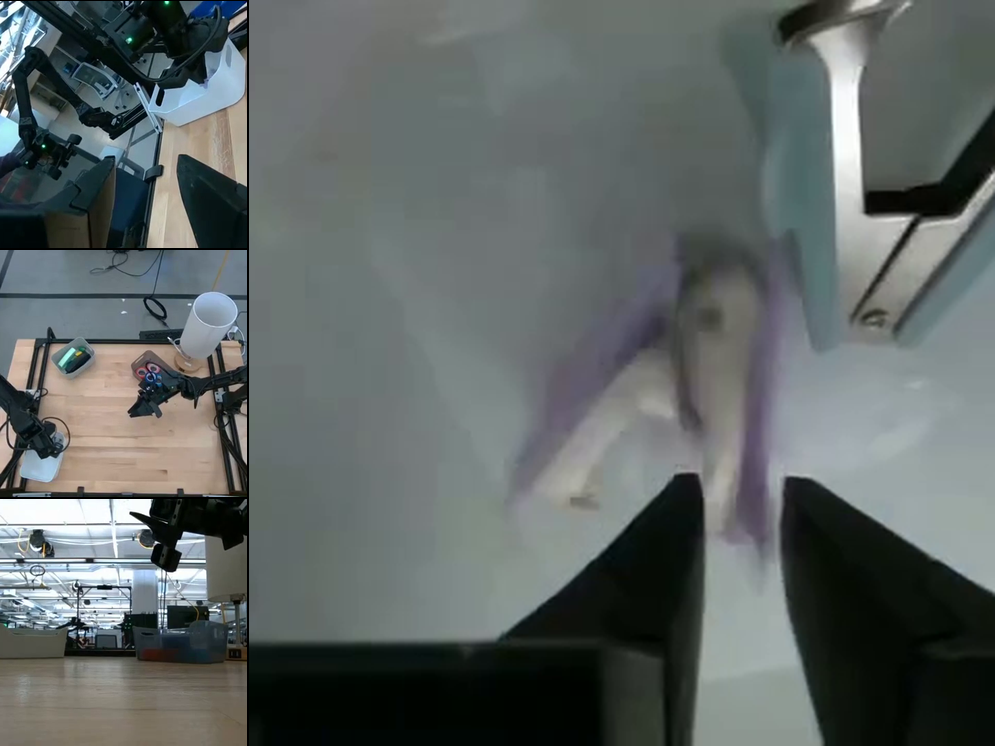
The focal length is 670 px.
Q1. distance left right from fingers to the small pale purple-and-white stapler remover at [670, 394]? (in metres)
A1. Left by 0.011 meters.

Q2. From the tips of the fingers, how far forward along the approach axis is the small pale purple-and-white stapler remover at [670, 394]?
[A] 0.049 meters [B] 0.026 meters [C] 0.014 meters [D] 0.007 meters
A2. B

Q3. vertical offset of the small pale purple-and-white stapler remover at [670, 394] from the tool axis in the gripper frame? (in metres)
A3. Up by 0.008 meters.

